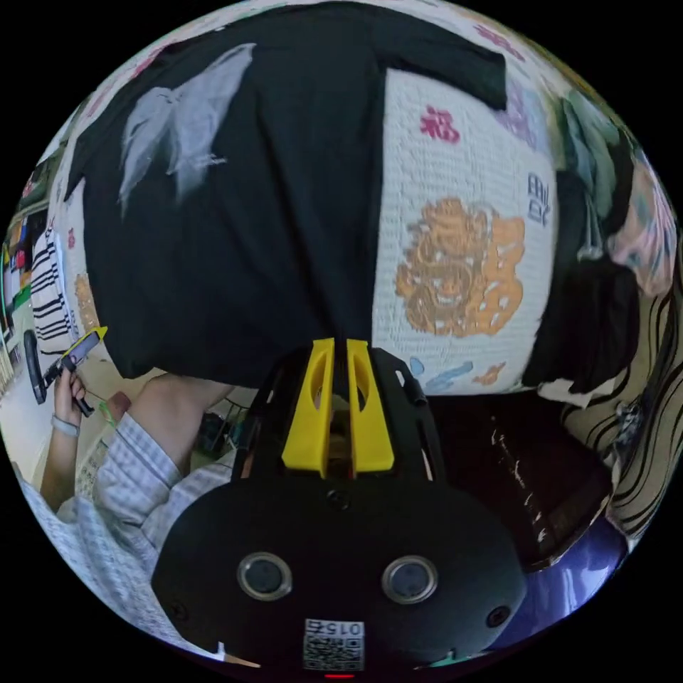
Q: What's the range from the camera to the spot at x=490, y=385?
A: about 239 millimeters
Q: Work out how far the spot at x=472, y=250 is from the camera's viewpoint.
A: about 143 millimeters
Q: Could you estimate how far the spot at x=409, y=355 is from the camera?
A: about 199 millimeters
